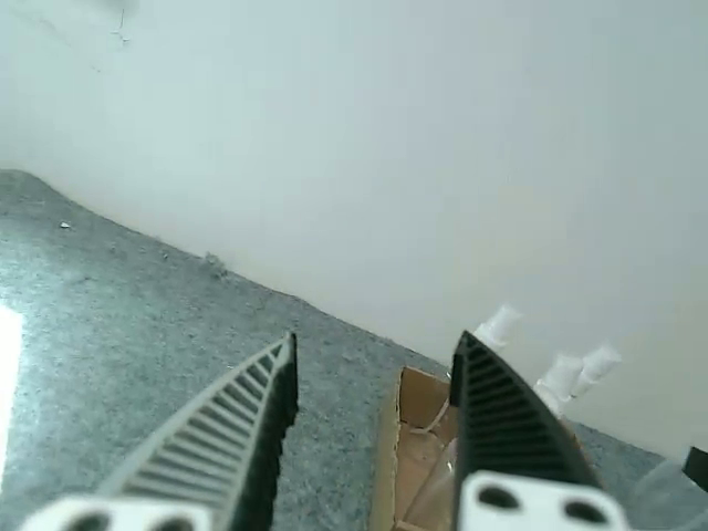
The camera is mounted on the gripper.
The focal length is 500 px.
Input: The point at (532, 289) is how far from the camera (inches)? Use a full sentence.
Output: The z-distance from the camera to the point at (532, 289) is 20.8 in.
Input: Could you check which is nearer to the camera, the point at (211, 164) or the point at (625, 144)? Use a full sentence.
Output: Of the point at (211, 164) and the point at (625, 144), the camera is closer to the point at (625, 144).
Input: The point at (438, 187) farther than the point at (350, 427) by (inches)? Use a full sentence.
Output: Relative to the camera, the point at (438, 187) is deeper than the point at (350, 427) by 2.9 in.
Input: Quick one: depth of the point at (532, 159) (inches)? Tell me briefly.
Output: The depth of the point at (532, 159) is 18.8 in.
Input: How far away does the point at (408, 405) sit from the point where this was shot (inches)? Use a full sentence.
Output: Relative to the camera, the point at (408, 405) sits at a depth of 17.8 in.
